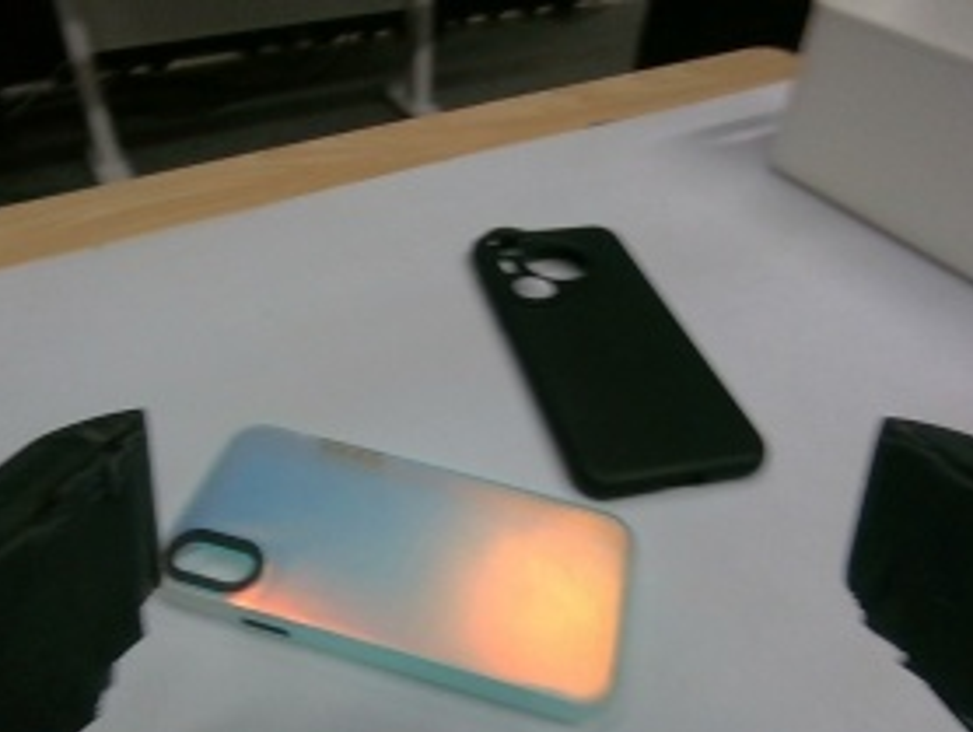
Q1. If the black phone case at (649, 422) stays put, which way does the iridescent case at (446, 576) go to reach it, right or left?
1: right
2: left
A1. 1

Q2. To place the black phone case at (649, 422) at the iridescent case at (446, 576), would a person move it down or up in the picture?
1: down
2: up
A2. 1

